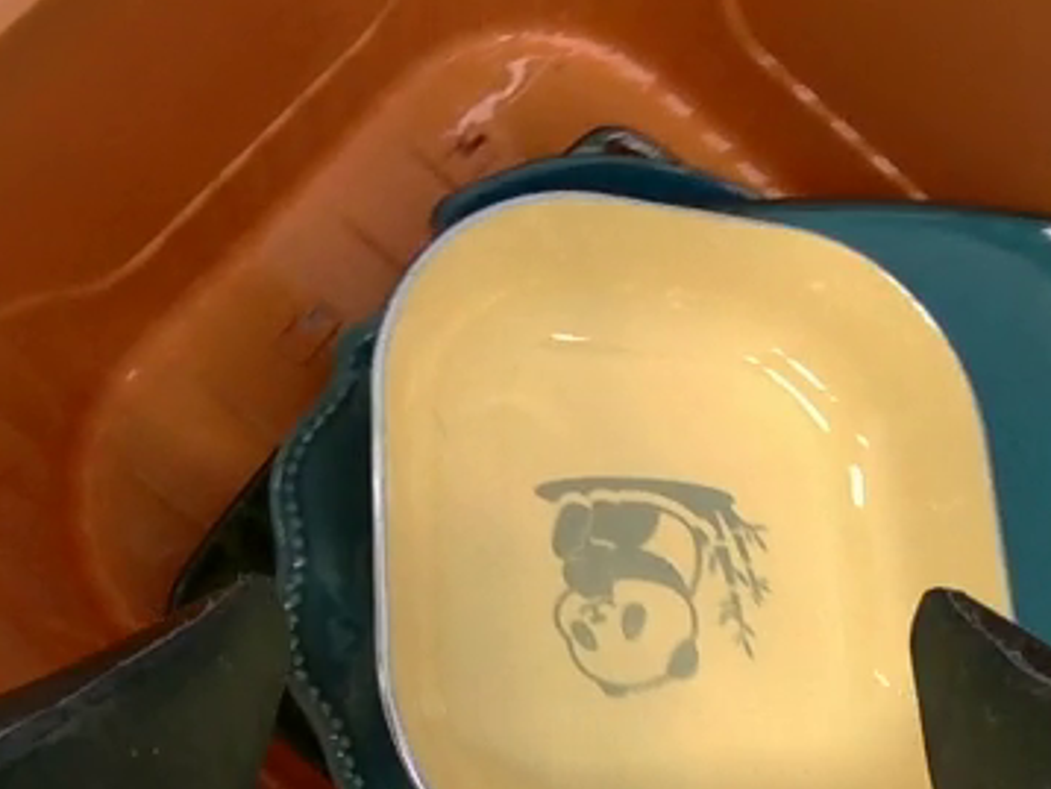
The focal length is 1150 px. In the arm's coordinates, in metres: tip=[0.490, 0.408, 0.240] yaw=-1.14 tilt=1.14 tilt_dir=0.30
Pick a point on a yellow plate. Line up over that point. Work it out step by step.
Yellow plate: at (685, 456)
Where the gripper would land: (504, 657)
Gap right in the picture ≈ 0.038 m
Gap up in the picture ≈ 0.044 m
Picture right, in the arm's axes = (cos(yaw), sin(yaw)) = (cos(-1.14), sin(-1.14)) = (0.418, -0.909)
Picture up, in the arm's axes = (-sin(yaw), cos(yaw)) = (0.909, 0.418)
Move = gap right × picture right + gap up × picture up = 0.038 × (0.418, -0.909) + 0.044 × (0.909, 0.418) = (0.056, -0.016) m
New position = tip + move = (0.490, 0.408) + (0.056, -0.016) = (0.546, 0.392) m
Length of the move = √(0.056² + (-0.016)²) = 0.058 m
Already lined up (within 0.02 m)? 0.058 ≥ 0.02, so no
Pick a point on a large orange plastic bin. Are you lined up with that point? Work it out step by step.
Large orange plastic bin: at (71, 259)
Where the gripper would land: (504, 657)
Gap right in the picture ≈ -0.093 m
Gap up in the picture ≈ 0.087 m
Picture right, in the arm's axes = (cos(yaw), sin(yaw)) = (cos(-1.14), sin(-1.14)) = (0.418, -0.909)
Picture up, in the arm's axes = (-sin(yaw), cos(yaw)) = (0.909, 0.418)
Move = gap right × picture right + gap up × picture up = -0.093 × (0.418, -0.909) + 0.087 × (0.909, 0.418) = (0.040, 0.121) m
New position = tip + move = (0.490, 0.408) + (0.040, 0.121) = (0.530, 0.529) m
Length of the move = √(0.040² + 0.121²) = 0.127 m
Lined up (within 0.02 m)? 0.127 ≥ 0.02, so no
